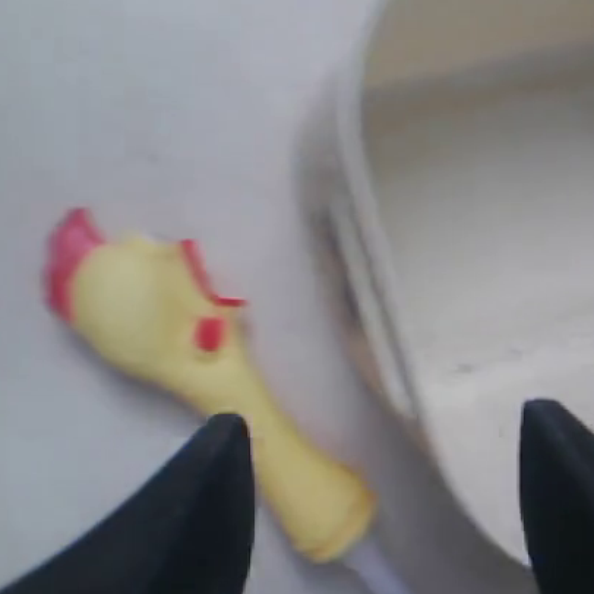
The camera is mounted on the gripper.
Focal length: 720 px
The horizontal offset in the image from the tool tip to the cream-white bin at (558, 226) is 9.2 cm right.
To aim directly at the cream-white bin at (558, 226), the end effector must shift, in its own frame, down.
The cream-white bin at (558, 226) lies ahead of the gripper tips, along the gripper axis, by 24.9 cm.
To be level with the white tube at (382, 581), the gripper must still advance 17.8 cm.
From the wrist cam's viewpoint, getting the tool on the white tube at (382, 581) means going down.
